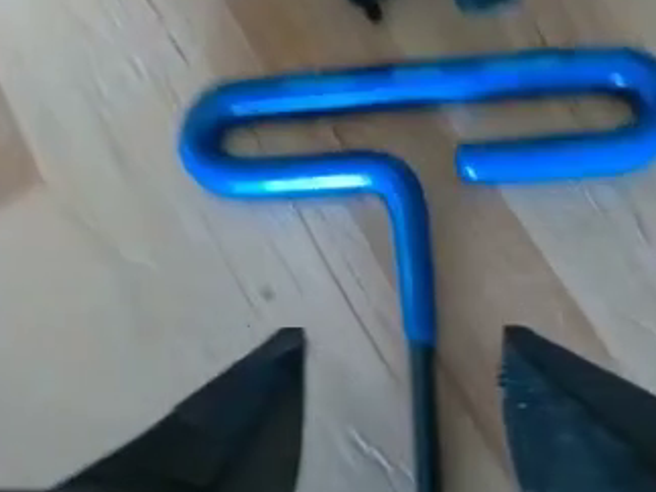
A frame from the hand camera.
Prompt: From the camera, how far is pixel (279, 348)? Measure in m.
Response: 0.09 meters

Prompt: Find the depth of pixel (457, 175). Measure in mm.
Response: 138 millimeters

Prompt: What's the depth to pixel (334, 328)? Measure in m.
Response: 0.14 meters

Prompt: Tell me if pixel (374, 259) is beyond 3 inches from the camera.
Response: yes

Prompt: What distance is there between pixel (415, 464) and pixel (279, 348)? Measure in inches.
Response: 2 inches

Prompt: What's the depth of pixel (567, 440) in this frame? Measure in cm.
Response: 8 centimeters

